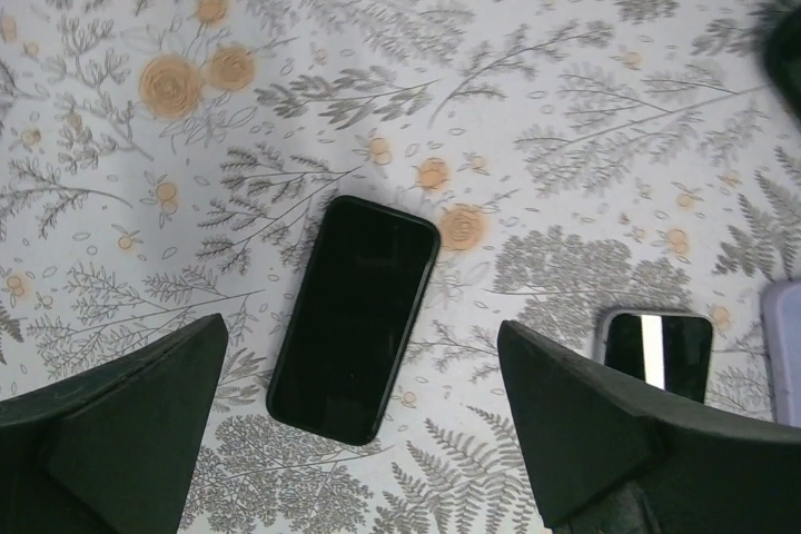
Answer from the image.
lateral correction for the phone at (375, 250): right by 0.4 inches
left/right shift for the black case at (345, 199): left by 0.3 inches
fingertips to the black case at (345, 199) along approach axis: 5.6 inches
estimated depth of the phone at (375, 250): 11.7 inches
the lilac case at (798, 300) left/right from fingers: right by 11.3 inches
